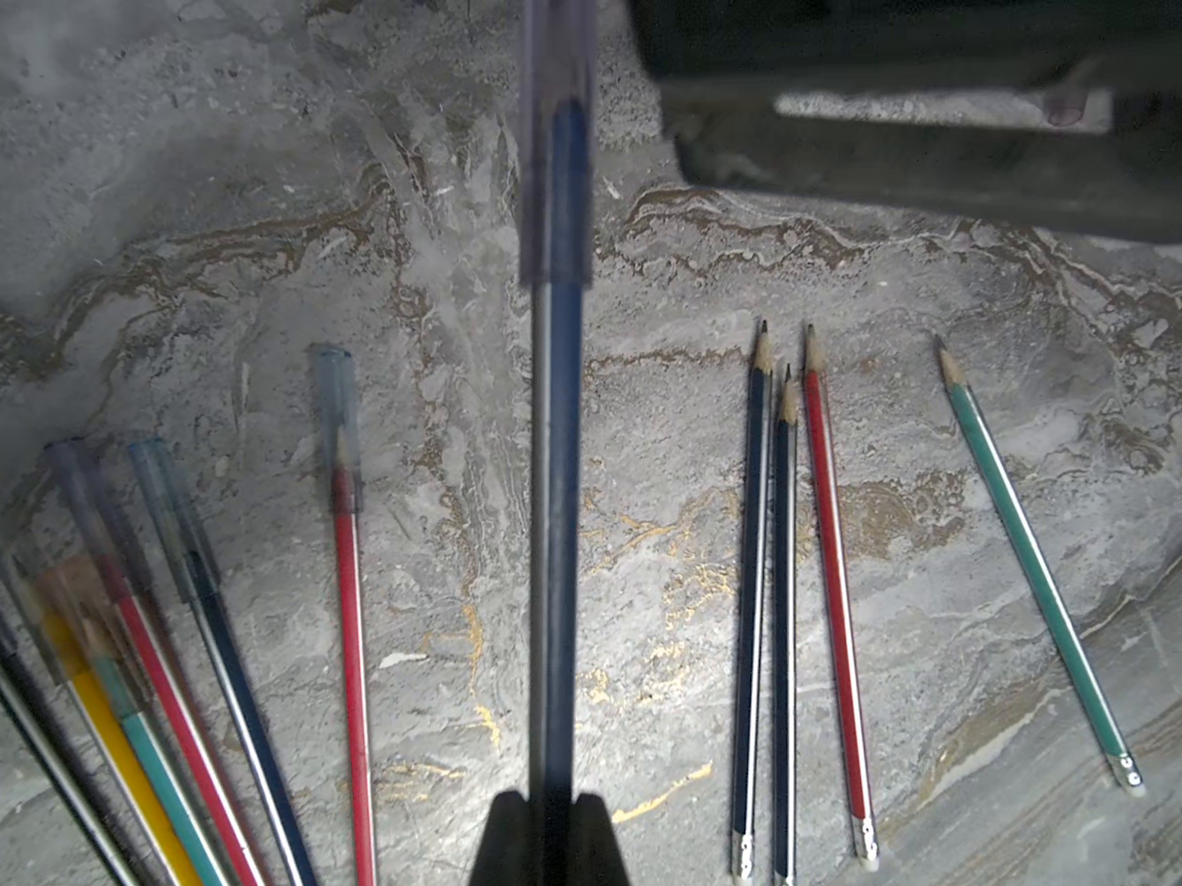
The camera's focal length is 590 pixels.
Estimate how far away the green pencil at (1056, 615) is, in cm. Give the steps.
Real size ~ 18.2 cm
Edge pixels: (935, 342), (1135, 793)
Size in the image = sqrt((1135 - 935)**2 + (793 - 342)**2) = 493 px
Depth = focal length * real size / size in the image = 590 * 18.2 / 493 = 21.8 cm
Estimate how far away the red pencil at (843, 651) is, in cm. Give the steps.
Real size ~ 18.4 cm
Edge pixels: (808, 325), (867, 869)
Size in the image = sqrt((867 - 808)**2 + (869 - 325)**2) = 547 px
Depth = focal length * real size / size in the image = 590 * 18.4 / 547 = 19.8 cm
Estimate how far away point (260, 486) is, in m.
0.184
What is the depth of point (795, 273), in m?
0.207
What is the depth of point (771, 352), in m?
0.207
